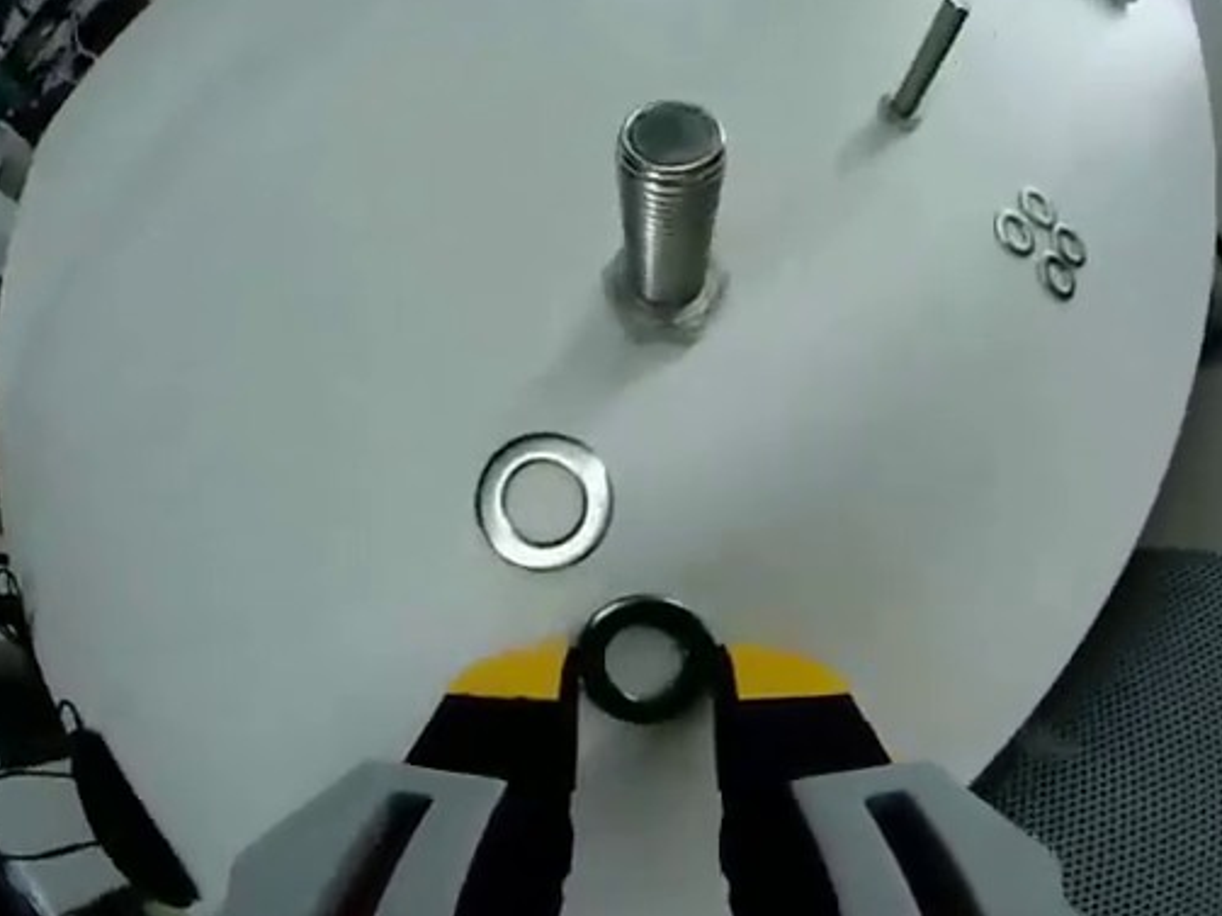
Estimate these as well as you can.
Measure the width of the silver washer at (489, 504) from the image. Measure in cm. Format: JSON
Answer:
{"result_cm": 3.8}
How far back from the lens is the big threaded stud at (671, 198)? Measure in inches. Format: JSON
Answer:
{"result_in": 3.2}
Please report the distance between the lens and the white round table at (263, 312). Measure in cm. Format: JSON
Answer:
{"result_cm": 14.9}
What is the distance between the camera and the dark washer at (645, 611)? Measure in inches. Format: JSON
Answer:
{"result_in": 4.9}
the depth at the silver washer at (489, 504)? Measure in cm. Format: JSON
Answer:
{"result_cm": 13.3}
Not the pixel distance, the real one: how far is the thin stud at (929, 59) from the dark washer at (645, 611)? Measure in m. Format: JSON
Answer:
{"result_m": 0.193}
